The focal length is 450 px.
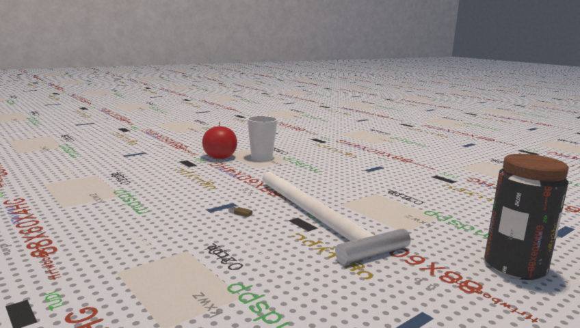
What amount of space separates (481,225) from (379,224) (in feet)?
0.54

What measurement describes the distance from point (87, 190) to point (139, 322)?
42.9 cm

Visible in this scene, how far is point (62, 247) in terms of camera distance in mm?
615

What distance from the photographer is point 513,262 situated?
564 mm

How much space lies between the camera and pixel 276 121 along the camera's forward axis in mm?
1014

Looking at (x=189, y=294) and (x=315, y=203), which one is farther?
(x=315, y=203)

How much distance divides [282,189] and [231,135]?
0.26 meters

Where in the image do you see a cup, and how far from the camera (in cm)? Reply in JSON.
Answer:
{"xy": [262, 137], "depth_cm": 100.5}

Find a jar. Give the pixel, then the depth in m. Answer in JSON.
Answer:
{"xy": [526, 215], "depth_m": 0.543}

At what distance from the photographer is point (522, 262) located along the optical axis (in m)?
0.56

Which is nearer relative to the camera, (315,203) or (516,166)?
(516,166)

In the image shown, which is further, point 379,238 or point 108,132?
point 108,132

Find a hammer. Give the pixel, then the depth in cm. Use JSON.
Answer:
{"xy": [341, 225], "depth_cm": 66.2}

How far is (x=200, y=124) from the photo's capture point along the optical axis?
4.523 feet

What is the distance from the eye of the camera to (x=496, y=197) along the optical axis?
0.58m

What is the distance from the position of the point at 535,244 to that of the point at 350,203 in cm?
31.7

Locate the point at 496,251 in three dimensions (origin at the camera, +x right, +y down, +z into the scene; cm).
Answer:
(26.3, 11.2, 57.9)

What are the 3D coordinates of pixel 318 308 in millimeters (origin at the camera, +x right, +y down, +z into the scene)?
(31, 159, 499)

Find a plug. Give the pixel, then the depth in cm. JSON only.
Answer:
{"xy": [241, 211], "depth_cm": 73.1}

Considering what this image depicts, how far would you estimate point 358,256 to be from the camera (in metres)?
0.59

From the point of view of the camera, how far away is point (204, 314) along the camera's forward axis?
0.48 metres
